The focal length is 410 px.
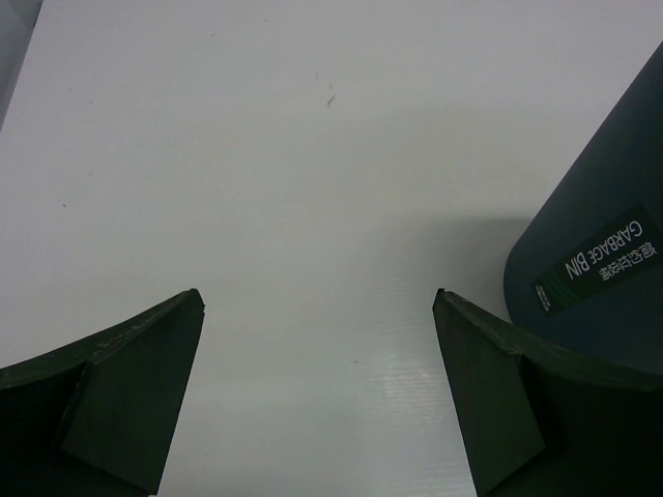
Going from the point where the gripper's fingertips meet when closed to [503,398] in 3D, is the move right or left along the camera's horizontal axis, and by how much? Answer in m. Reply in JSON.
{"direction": "right", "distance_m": 0.045}

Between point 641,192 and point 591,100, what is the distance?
31.7 cm

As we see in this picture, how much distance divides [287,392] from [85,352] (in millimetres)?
234

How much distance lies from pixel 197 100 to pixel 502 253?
1.138ft

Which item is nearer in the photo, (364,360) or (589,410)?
(589,410)

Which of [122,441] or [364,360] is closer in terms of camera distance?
[122,441]

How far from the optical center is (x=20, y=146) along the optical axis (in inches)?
16.39

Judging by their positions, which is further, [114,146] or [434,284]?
[114,146]

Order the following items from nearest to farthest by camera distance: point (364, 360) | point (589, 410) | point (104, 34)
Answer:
point (589, 410) → point (364, 360) → point (104, 34)

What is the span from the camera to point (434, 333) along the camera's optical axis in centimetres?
32.2

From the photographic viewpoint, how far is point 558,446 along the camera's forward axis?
69 millimetres

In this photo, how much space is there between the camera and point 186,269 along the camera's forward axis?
1.152 feet

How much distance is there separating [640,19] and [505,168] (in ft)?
0.93

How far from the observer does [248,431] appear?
0.969ft

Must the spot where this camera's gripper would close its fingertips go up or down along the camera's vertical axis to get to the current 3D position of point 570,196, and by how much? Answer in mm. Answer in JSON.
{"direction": "up", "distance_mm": 49}

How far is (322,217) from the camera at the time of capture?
0.37 meters

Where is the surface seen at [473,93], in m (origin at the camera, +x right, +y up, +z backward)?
(0.147, 0.165, -0.428)

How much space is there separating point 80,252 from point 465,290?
34.0 centimetres

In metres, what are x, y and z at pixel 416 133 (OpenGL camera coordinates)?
(0.082, 0.117, -0.408)

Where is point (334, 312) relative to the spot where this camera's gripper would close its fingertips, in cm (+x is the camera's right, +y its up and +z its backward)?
(0.6, -3.3, -18.2)

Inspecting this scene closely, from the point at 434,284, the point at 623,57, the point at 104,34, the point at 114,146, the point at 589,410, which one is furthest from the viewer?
the point at 104,34

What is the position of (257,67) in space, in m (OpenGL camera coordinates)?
(-0.088, 0.204, -0.454)

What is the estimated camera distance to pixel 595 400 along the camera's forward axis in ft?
0.19

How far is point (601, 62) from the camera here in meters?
0.44

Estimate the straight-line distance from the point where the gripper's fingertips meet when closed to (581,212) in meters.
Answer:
0.15

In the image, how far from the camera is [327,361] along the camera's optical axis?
0.32m

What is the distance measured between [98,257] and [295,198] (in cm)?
18.3
